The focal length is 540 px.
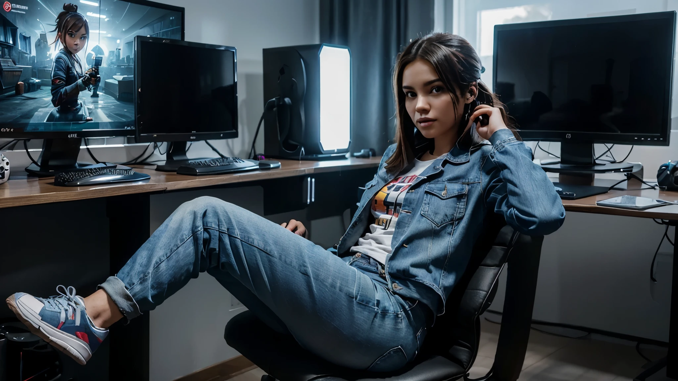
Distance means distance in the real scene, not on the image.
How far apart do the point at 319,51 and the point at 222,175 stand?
2.45 feet

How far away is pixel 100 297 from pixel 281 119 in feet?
4.40

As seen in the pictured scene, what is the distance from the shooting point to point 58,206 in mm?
1719

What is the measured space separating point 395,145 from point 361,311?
1.87 feet

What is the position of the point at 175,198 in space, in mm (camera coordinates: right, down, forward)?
(-580, 29, 1910)

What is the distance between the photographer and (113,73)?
5.88ft

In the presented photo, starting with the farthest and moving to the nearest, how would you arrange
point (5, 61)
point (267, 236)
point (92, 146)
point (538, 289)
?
point (538, 289) > point (92, 146) > point (5, 61) > point (267, 236)

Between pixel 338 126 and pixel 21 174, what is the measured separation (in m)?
1.19

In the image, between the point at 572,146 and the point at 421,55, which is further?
the point at 572,146

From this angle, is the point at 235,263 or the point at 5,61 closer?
the point at 235,263

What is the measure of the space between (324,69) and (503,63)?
692 millimetres

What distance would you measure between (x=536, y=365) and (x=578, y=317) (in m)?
0.43

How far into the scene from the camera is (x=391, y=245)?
1254 mm

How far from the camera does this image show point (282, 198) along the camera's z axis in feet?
7.04

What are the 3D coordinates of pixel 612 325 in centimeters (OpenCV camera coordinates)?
(114, 56, 225)

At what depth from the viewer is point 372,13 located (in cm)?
250

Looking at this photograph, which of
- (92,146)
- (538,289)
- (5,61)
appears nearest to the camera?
(5,61)

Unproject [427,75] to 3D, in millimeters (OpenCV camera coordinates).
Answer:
(203, -264, 1235)

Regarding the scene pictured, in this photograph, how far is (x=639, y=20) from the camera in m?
1.73

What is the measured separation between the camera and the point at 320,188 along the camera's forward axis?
242 cm

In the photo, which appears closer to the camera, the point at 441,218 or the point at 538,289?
the point at 441,218

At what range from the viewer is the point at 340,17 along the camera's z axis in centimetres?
259

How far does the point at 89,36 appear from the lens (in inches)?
67.9
